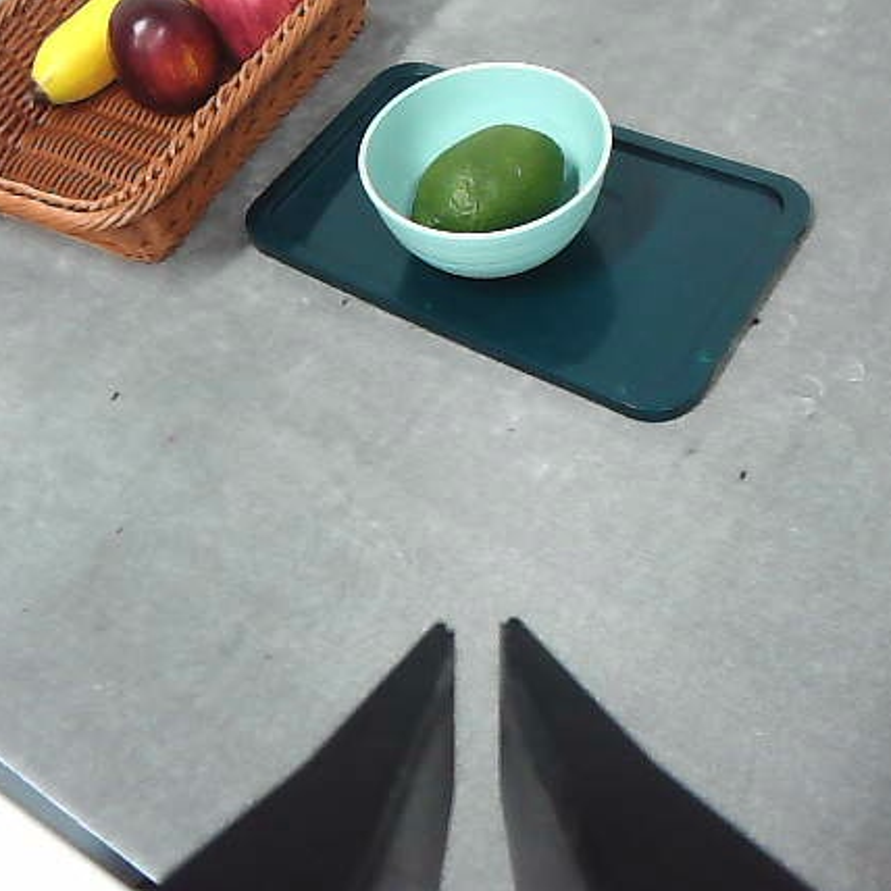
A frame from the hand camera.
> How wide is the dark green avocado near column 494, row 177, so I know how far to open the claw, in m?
0.070 m or so.
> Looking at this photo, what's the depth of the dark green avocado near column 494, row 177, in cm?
It's about 44.2 cm away.
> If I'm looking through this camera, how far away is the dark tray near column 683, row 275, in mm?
Approximately 461 mm.
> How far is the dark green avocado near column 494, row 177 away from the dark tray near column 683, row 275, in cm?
Close to 10.5 cm.
